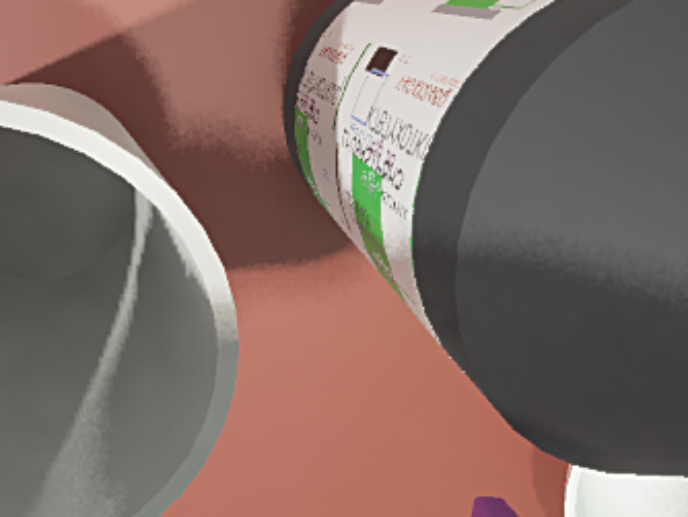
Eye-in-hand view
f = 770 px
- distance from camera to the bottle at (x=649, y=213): 8 centimeters.
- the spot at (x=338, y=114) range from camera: 14 centimeters.
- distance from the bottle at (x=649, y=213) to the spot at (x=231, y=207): 13 centimeters.
